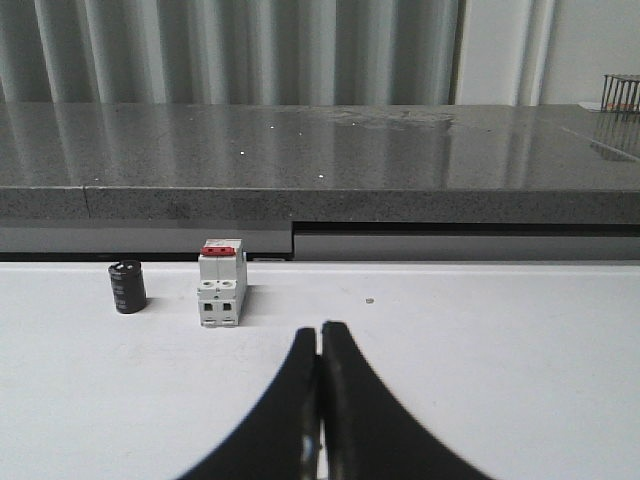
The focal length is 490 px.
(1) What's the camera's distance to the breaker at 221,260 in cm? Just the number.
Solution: 46.0
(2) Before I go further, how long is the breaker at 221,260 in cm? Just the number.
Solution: 8.3
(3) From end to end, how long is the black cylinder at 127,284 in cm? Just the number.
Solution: 5.3
